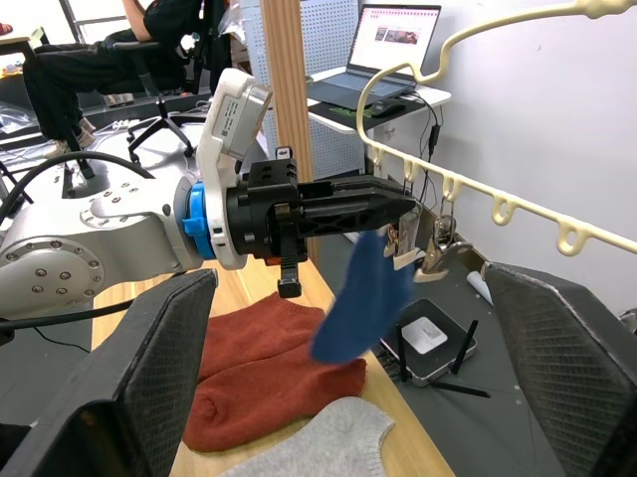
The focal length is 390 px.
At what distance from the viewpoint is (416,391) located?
103.5 cm

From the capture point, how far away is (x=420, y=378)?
1028mm

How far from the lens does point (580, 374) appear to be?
0.07 m

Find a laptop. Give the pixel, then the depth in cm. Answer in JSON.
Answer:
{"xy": [399, 29], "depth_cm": 119.4}

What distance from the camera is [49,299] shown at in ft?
0.71

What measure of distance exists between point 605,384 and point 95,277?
23.4 centimetres

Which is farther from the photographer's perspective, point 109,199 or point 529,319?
point 109,199

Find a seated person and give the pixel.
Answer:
(148,35)

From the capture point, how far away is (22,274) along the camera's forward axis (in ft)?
0.68

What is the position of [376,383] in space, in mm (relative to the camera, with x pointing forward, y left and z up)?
(381, -57, -143)

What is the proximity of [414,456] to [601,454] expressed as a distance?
0.30 meters

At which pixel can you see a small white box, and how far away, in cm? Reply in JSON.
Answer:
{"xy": [423, 338], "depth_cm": 112.3}

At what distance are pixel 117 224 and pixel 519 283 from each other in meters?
0.20

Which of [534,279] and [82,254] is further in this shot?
[82,254]

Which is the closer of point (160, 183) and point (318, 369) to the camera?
point (160, 183)

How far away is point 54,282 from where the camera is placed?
0.695 ft

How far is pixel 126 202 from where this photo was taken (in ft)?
0.73

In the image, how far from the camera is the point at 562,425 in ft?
0.24

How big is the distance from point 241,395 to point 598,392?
356mm

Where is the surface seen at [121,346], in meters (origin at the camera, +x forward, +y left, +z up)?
(0.067, 0.034, -0.019)
